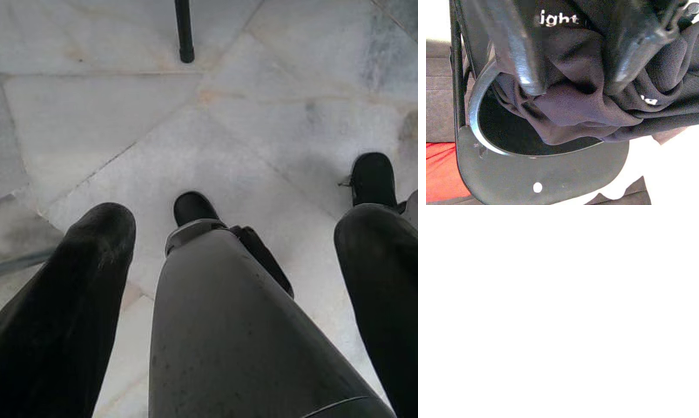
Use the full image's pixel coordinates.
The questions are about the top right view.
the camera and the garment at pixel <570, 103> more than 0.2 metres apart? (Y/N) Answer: N.
